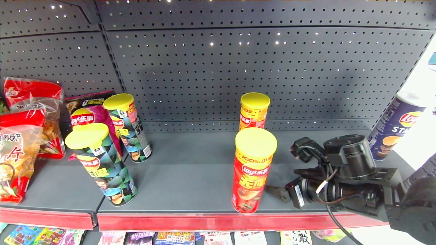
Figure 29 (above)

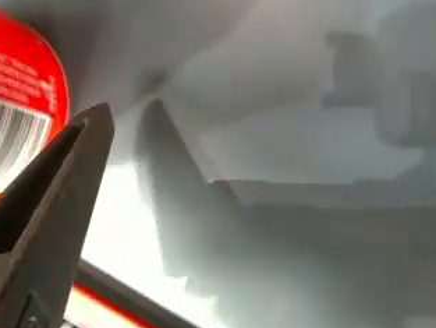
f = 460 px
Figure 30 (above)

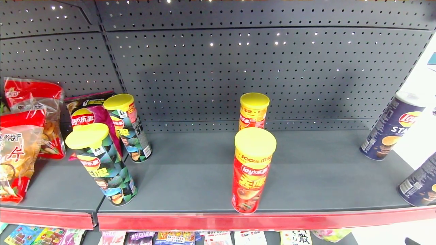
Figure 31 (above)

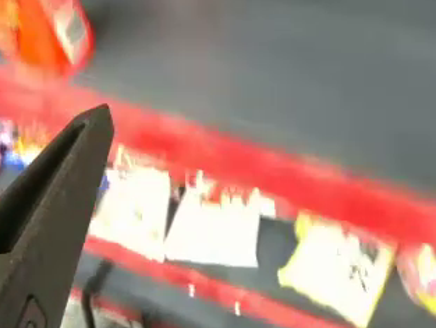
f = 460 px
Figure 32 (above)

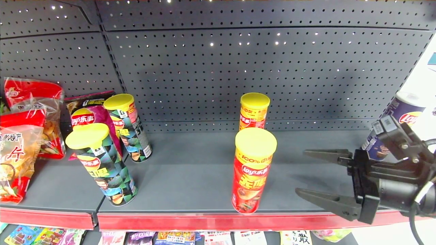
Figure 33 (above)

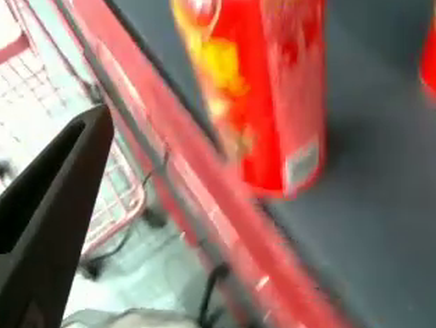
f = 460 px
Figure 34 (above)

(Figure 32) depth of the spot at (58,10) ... 30.2 cm
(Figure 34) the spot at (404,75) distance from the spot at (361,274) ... 15.2 cm
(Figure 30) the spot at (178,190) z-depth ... 15.3 cm
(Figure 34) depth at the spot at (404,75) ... 31.8 cm
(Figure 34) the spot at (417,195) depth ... 26.9 cm
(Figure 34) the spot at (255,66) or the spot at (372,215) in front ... the spot at (255,66)
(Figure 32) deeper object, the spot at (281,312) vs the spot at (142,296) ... the spot at (142,296)
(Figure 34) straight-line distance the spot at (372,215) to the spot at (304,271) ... 5.2 cm
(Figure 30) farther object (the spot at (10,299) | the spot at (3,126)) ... the spot at (3,126)
